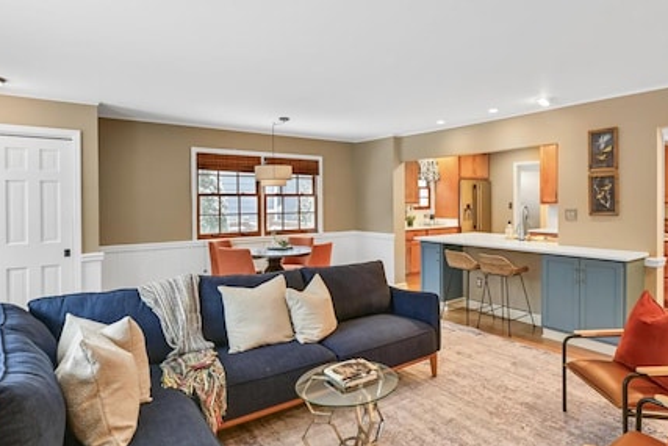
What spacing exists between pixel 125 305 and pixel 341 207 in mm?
5128

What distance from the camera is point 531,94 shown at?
163 inches

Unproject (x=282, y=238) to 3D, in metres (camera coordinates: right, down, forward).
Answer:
(-0.69, 0.21, 6.45)

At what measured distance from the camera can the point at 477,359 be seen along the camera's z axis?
3863 millimetres

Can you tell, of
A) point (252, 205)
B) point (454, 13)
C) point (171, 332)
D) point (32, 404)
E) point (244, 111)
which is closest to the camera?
point (32, 404)

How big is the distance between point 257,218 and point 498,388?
186 inches

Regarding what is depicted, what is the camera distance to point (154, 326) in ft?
9.54

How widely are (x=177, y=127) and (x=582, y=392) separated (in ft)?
18.5

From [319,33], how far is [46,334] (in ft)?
7.27

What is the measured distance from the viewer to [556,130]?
15.0ft

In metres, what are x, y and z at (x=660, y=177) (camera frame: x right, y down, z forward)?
(3.03, -0.42, 3.80)

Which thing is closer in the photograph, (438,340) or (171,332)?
(171,332)

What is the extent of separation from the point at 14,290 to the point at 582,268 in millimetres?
5396

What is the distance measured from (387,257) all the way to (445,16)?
5.08 meters

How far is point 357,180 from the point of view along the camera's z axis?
25.7 ft

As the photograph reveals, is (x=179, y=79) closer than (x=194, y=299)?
No

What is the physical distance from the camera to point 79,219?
4.82 metres

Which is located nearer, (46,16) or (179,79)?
(46,16)

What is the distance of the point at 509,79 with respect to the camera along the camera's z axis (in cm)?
364

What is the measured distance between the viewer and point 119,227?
19.5 feet

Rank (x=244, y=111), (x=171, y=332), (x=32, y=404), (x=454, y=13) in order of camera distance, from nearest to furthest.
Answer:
(x=32, y=404) → (x=454, y=13) → (x=171, y=332) → (x=244, y=111)

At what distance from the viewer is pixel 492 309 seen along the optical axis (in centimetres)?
538

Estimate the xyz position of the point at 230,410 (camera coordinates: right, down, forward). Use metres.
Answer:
(-0.57, 1.06, 2.68)
